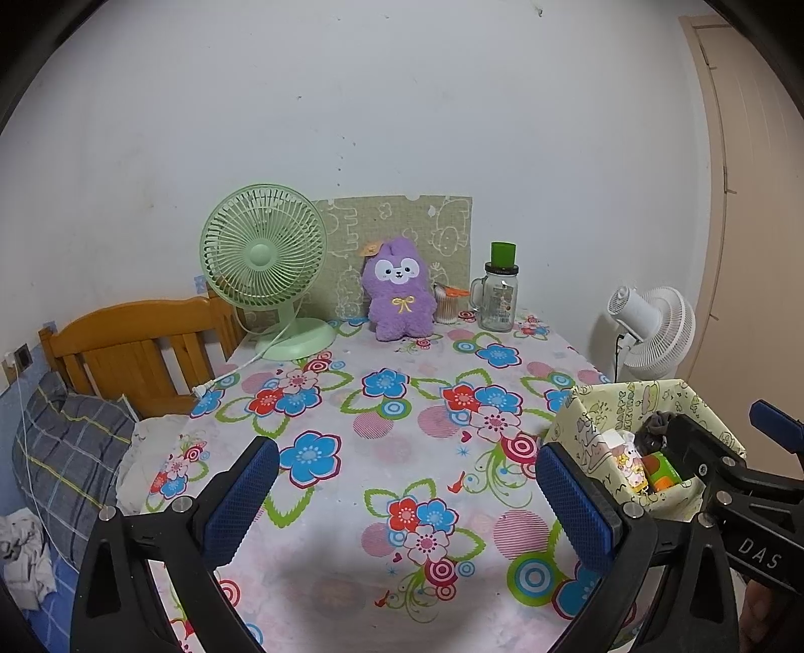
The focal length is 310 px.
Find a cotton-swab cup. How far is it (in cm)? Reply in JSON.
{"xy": [447, 304], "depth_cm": 66.0}
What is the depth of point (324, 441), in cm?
36.8
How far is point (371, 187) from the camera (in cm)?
60.3
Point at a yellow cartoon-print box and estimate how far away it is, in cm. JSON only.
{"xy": [583, 421], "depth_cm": 24.8}
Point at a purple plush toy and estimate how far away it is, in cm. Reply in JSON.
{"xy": [399, 292], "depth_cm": 59.7}
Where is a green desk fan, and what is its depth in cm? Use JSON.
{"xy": [264, 251], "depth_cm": 41.7}
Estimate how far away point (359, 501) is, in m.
0.290
